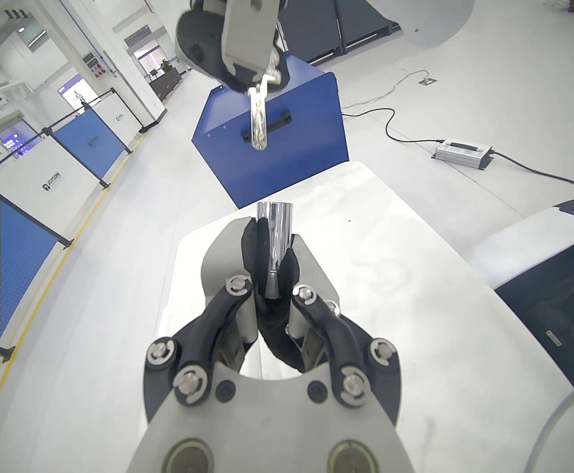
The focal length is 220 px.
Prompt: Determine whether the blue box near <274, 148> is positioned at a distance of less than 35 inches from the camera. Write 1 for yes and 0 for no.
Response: 1

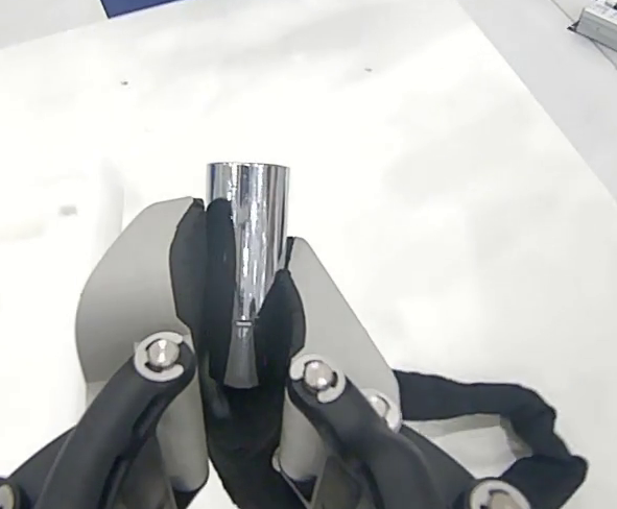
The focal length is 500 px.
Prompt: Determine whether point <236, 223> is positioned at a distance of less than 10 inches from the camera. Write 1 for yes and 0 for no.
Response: 1

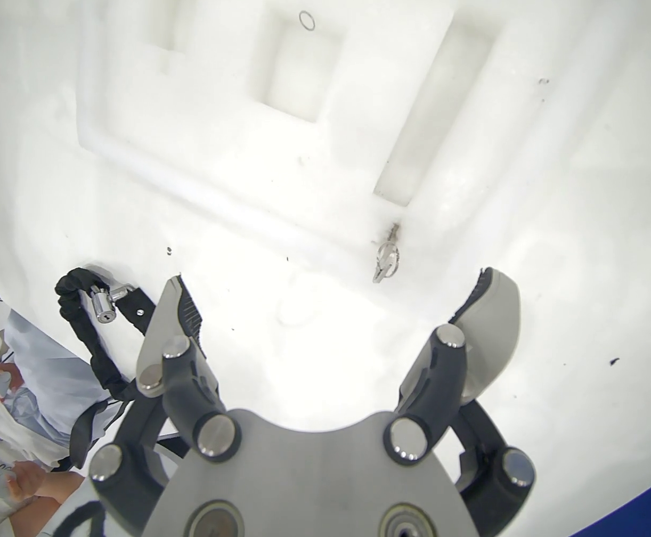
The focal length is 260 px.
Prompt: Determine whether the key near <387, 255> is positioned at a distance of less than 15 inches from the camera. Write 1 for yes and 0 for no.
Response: 1

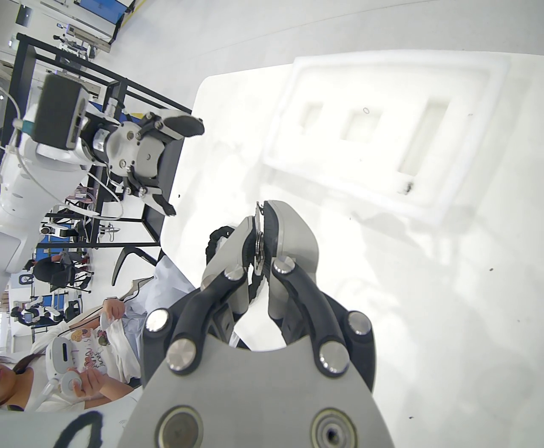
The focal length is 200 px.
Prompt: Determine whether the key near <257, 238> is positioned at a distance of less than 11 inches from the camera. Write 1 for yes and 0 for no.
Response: 1

